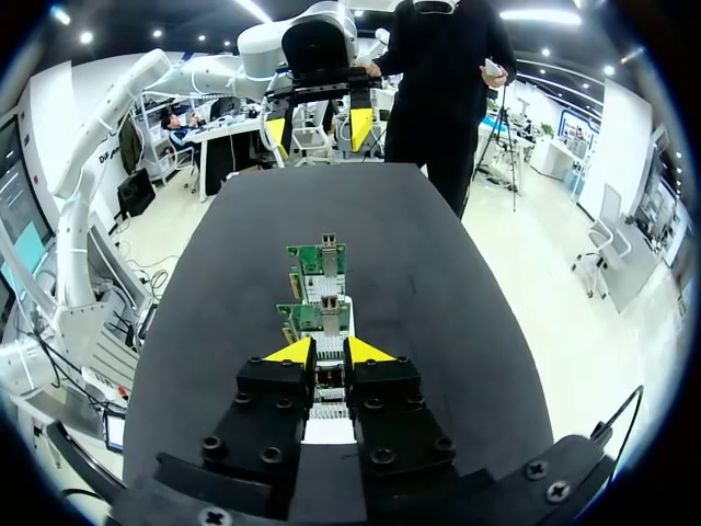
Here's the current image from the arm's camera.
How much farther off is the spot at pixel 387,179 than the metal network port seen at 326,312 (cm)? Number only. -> 47.6
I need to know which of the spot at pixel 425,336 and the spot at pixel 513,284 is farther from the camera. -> spot at pixel 513,284
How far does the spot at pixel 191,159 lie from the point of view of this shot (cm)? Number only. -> 225.5
